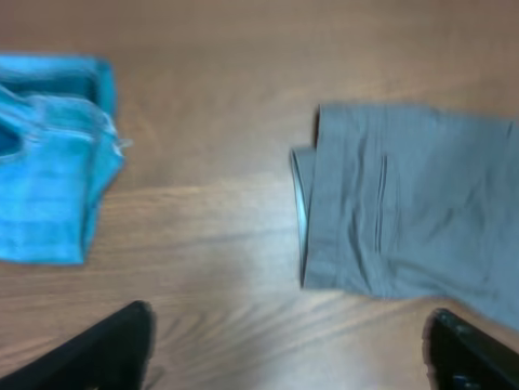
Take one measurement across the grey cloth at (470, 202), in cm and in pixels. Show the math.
Actual span ~ 27.1 cm
Endpoints: (459, 299), (480, 117)
Span in pixels = sqrt((480 - 459)**2 + (299 - 117)**2) = 183 px
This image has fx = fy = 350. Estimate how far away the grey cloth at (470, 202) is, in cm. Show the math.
Depth = focal length * actual span / span in pixels = 350 * 27.1 / 183 = 51.8 cm
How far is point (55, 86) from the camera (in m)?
0.416
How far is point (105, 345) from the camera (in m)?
0.072
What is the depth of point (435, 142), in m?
0.512
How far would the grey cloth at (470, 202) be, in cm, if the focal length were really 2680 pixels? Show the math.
Depth = focal length * actual span / span in pixels = 2680 * 27.1 / 183 = 396.9 cm
